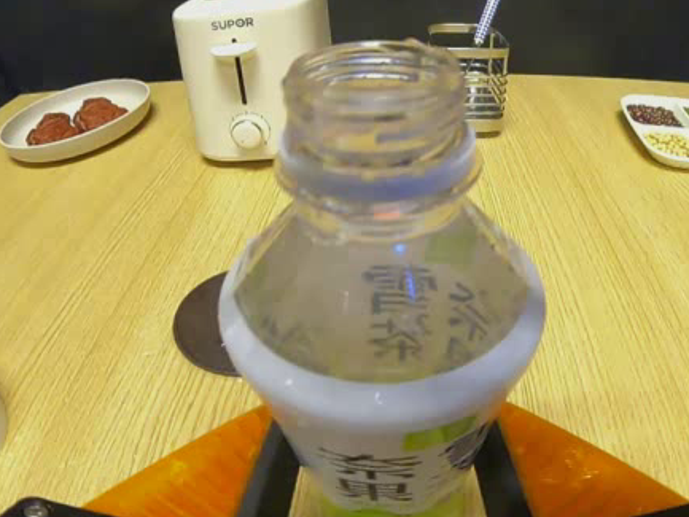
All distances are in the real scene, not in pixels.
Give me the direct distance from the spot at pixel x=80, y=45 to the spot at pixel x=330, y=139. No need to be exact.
about 0.82 meters
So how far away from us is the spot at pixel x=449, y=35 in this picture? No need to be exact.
about 0.46 meters
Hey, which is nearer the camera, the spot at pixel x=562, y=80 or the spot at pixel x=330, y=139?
the spot at pixel x=330, y=139
